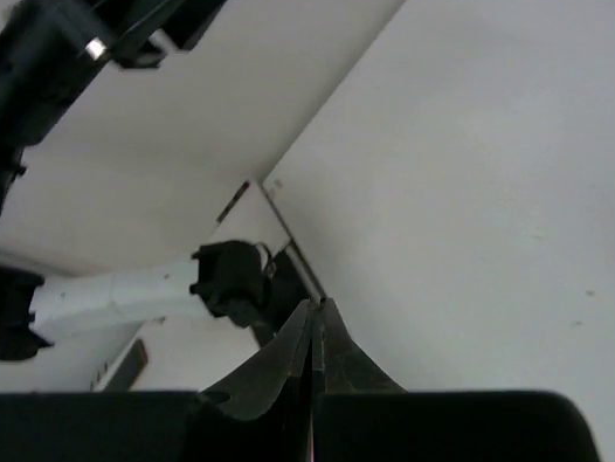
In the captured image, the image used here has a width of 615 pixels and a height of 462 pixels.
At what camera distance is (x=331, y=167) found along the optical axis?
26.91 inches

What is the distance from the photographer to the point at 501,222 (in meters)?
0.44

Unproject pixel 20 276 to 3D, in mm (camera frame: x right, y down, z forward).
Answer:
(-329, 53, 545)

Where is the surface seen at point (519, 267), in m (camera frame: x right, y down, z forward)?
(0.194, 0.033, 0.409)

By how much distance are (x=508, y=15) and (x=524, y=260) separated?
0.32 m

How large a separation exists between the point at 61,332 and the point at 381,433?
0.60 m

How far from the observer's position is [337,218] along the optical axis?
2.059ft

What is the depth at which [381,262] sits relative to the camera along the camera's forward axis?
1.762 ft

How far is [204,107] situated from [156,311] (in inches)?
13.31

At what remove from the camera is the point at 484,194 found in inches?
18.45

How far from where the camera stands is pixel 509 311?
0.40 m

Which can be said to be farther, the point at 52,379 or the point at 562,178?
the point at 52,379

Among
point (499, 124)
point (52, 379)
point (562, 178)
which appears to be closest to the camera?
point (562, 178)

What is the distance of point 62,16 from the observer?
28.1 cm

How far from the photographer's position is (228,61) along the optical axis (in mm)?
696

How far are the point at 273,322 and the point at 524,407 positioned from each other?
551 mm

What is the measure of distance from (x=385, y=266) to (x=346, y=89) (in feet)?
1.11

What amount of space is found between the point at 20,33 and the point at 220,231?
0.56 m

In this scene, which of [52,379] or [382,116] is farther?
[52,379]

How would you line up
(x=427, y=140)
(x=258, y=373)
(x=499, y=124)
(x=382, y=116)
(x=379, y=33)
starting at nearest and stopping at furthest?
1. (x=258, y=373)
2. (x=499, y=124)
3. (x=427, y=140)
4. (x=382, y=116)
5. (x=379, y=33)

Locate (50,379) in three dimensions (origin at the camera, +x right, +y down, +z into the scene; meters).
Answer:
(-0.529, 0.307, 0.968)

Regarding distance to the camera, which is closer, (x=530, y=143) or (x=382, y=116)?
(x=530, y=143)

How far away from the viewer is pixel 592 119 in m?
0.41
